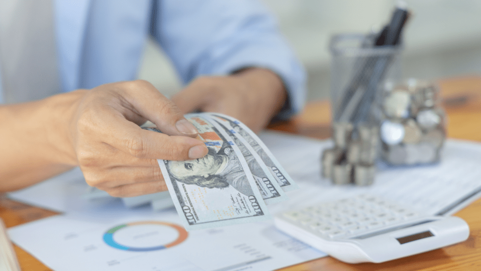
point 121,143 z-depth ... 53.2 centimeters.
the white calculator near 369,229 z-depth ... 56.4 centimeters.
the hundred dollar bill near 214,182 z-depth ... 54.7 centimeters.
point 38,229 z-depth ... 62.2 centimeters.
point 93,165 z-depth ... 56.1 centimeters.
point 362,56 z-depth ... 84.1 centimeters.
